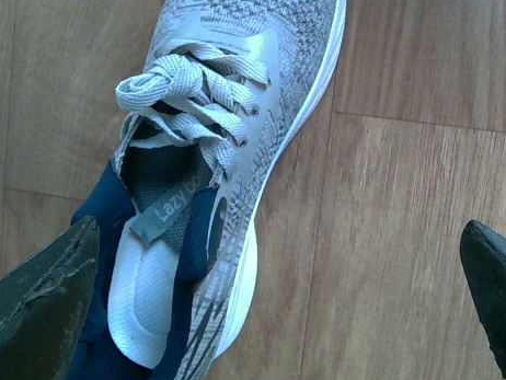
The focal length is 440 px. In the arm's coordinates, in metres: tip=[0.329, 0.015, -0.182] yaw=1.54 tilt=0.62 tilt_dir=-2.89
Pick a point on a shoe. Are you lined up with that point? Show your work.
Shoe: at (242, 55)
Spot straight below the gripper: (307, 192)
Error right in the image: about -0.023 m
Error up in the image: about 0.059 m
Image right, in the arm's axes = (cos(yaw), sin(yaw)) = (cos(1.54), sin(1.54)) = (0.031, 1.000)
Image up, in the arm's axes = (-sin(yaw), cos(yaw)) = (-1.000, 0.031)
Move = error right * image right + error up * image up = -0.023 * (0.031, 1.000) + 0.059 * (-1.000, 0.031) = (-0.060, -0.021) m
Target = tip + move = (0.329, 0.015) + (-0.060, -0.021) = (0.269, -0.006) m
Length of the move = sqrt((-0.060)^2 + (-0.021)^2) = 0.064 m
Lined up (within 0.02 m)? 0.064 >= 0.02, so no
